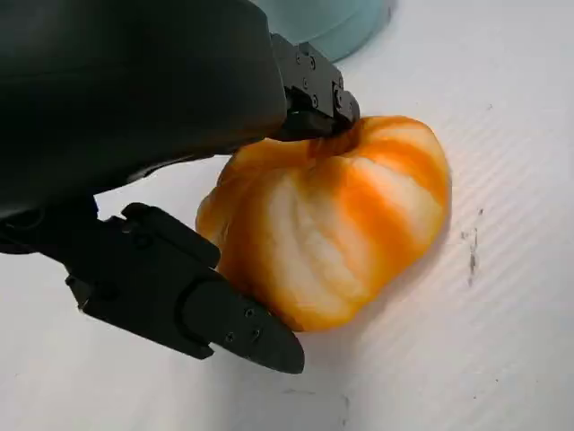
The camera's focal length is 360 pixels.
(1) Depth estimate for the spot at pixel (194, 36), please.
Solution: 6.7cm
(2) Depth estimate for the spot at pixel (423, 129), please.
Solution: 13.7cm
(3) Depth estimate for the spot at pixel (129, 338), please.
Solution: 19.8cm
